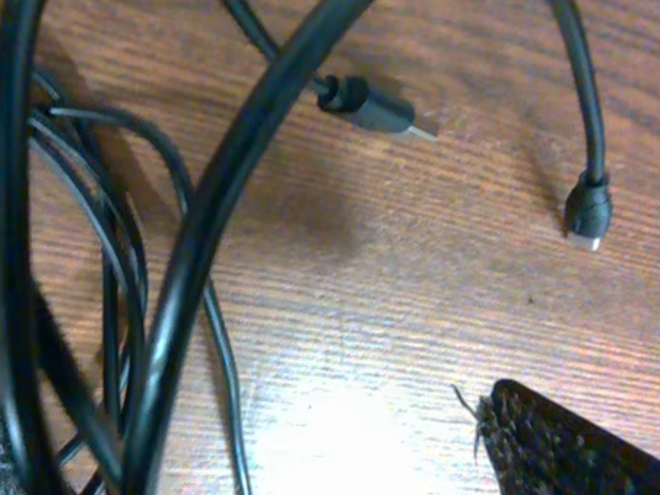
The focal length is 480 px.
Does the direction the gripper faces take it within 50 mm of the small dark plug seen at (590, 197)? Return a boolean.

false

If the end effector wanted to touch the black USB plug seen at (375, 110), how should it shift along each of its own axes in millimetres? Digits only. Count left and down and forward as positive.

[-26, -49, 42]

how much further does the gripper need to advance to be level with the small dark plug seen at (590, 197)
Report lengths in millimetres. Digits only.

50

